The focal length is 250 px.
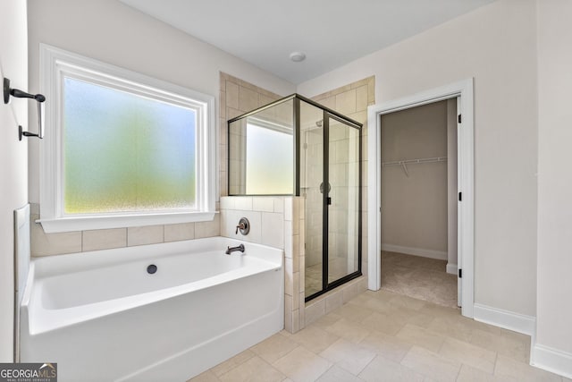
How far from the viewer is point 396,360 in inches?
63.5

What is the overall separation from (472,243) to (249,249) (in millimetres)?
1953

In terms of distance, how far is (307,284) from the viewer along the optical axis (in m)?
2.24

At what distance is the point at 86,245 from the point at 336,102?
9.74 feet

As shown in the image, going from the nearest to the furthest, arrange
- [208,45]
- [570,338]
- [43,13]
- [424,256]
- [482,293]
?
[570,338], [43,13], [482,293], [208,45], [424,256]

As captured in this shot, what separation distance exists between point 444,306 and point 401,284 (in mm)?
602

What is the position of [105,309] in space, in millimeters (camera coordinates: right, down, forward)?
(-876, 575, 1206)

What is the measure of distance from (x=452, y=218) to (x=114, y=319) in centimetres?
380

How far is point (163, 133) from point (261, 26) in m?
1.41

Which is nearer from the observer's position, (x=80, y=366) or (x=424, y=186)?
(x=80, y=366)

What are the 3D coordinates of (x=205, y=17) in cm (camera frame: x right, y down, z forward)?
(-74, -158, 228)

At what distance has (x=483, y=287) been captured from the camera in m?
2.12

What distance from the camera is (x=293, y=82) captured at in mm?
3623

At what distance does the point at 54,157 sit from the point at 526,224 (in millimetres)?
3592

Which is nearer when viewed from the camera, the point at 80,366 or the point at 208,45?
the point at 80,366

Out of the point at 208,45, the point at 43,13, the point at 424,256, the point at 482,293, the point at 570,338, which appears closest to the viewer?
the point at 570,338

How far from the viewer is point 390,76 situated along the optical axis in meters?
2.71

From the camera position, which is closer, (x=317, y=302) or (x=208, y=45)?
(x=317, y=302)

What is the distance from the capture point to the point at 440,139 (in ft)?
13.4

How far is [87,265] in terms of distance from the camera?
1.90 m

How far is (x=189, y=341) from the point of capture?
1450 millimetres

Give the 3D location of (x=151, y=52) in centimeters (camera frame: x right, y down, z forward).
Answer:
(-123, -126, 227)

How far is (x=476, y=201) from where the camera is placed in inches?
84.7
